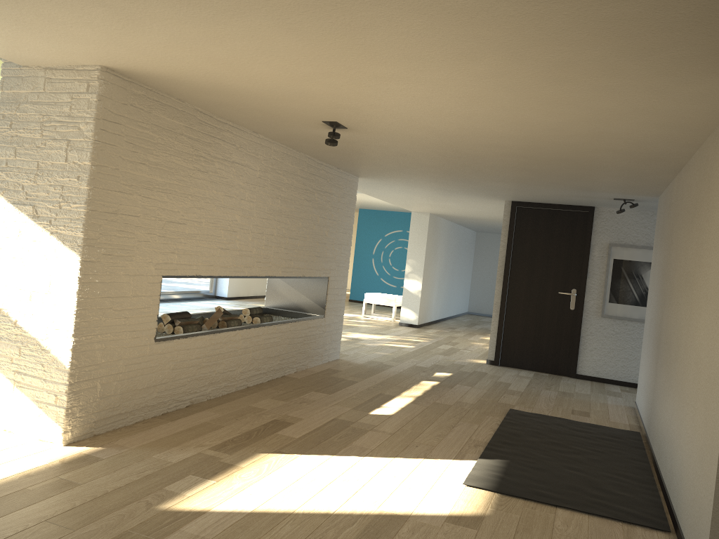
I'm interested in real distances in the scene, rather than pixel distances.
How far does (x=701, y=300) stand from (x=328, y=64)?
207 cm

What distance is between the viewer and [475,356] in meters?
7.95

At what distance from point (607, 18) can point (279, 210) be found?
3480mm

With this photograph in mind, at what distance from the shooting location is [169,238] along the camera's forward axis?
3.81 metres

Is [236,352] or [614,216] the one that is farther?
[614,216]

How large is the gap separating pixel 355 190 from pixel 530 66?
4212 millimetres

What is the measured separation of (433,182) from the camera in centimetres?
637

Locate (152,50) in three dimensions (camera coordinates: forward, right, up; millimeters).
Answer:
(2809, -933, 951)

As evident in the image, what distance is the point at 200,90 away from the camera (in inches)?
136

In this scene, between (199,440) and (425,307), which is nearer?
(199,440)

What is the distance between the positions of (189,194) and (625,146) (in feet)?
8.85

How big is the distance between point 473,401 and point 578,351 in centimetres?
228

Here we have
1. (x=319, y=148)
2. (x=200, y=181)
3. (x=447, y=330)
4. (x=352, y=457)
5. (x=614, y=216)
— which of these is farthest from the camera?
(x=447, y=330)

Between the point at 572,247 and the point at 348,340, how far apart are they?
3.01 m

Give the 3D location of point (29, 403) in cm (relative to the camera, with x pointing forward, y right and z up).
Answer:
(327, -173, -74)

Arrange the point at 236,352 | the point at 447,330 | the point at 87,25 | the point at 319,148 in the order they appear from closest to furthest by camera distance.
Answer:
the point at 87,25 < the point at 236,352 < the point at 319,148 < the point at 447,330

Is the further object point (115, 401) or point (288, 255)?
point (288, 255)

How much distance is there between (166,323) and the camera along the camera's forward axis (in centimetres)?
450

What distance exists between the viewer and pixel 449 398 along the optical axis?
5303mm

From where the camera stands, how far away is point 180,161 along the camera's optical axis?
3.82 m

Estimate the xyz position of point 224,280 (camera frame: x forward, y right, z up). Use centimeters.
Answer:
(1183, -257, -36)

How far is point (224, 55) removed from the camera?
276 centimetres

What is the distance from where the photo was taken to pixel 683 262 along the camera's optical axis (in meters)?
3.69
